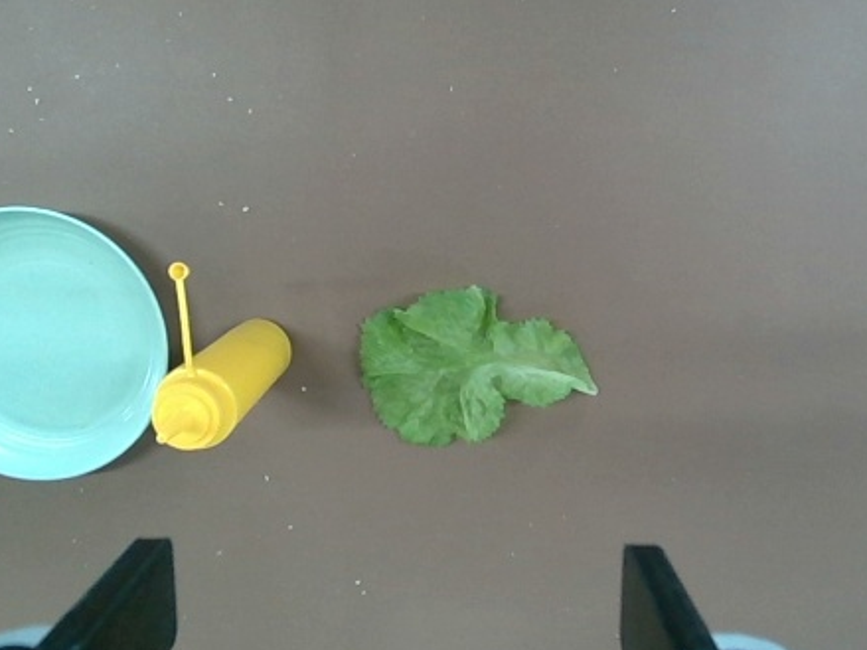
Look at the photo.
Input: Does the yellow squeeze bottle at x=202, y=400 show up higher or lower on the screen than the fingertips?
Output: Higher
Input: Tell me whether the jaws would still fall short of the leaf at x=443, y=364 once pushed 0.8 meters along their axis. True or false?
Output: False
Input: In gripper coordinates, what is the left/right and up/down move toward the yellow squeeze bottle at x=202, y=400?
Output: Left: 12.2 centimeters; down: 3.1 centimeters
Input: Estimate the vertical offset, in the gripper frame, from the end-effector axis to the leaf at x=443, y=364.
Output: Down: 4.2 centimeters
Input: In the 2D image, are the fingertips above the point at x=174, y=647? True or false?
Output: True
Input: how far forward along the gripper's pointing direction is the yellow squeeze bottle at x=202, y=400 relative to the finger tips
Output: 24.4 centimeters
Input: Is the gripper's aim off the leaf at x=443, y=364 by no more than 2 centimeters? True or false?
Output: False
